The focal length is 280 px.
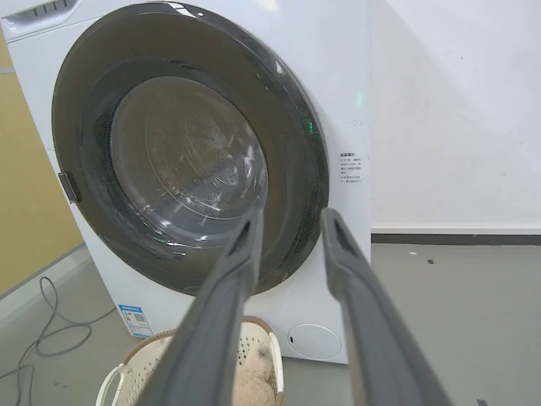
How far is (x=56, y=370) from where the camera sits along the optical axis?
0.741m

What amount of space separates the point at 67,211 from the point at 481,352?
4.810ft

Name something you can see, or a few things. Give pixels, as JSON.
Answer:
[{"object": "drawer panel", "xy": [40, 8]}]

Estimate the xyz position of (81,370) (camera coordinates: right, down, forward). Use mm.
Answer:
(-498, 442, 732)

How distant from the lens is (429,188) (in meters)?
0.887

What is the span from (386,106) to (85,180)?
80.5 centimetres

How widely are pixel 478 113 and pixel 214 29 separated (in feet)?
2.657

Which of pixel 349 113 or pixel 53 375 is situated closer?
pixel 349 113

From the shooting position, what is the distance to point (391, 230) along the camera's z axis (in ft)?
3.222

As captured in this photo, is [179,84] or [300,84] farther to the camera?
[179,84]

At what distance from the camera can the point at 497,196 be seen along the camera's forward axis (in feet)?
2.758

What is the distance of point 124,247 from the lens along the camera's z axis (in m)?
0.573

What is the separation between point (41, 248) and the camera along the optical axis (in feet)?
3.543

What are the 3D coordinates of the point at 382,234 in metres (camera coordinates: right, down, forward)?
(0.416, 0.119, 1.000)

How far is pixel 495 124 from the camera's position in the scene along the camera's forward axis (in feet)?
2.503

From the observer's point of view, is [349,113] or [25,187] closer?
[349,113]

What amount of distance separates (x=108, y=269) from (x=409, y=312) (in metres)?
0.775

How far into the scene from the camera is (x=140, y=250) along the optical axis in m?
0.569
